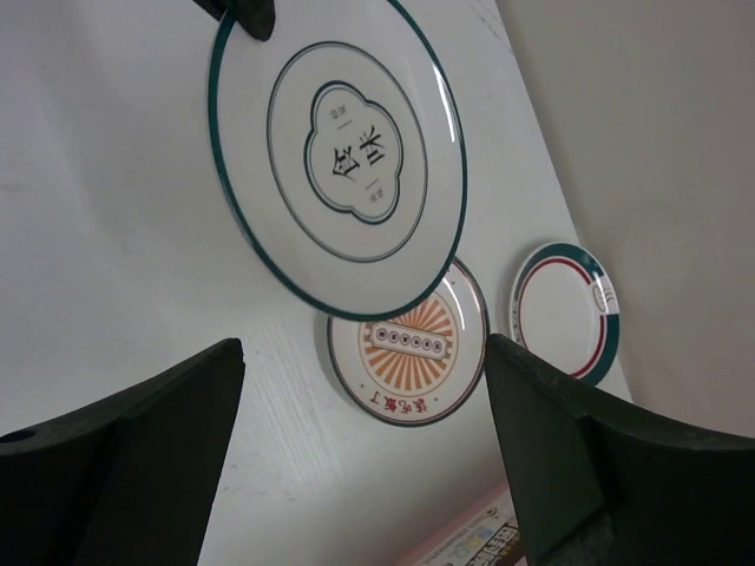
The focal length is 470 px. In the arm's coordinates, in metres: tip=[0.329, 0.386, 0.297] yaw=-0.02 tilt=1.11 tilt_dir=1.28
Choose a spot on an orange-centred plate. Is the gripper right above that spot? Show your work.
Orange-centred plate: pixel (407, 348)
Going straight down, the gripper lands at: (221, 358)
Error right in the picture ≈ 0.172 m
Error up in the picture ≈ 0.009 m
Picture right, in the arm's axes = (cos(yaw), sin(yaw)) = (cos(-0.02), sin(-0.02)) = (1.000, -0.020)
Picture up, in the arm's axes = (-sin(yaw), cos(yaw)) = (0.020, 1.000)
Move = error right · picture right + error up · picture up = 0.172 · (1.000, -0.020) + 0.009 · (0.020, 1.000) = (0.172, 0.006) m
New position = tip + move = (0.329, 0.386) + (0.172, 0.006) = (0.501, 0.392) m
Length of the move = √(0.172² + 0.006²) = 0.172 m
Lined up (within 0.02 m)? 0.172 ≥ 0.02, so no
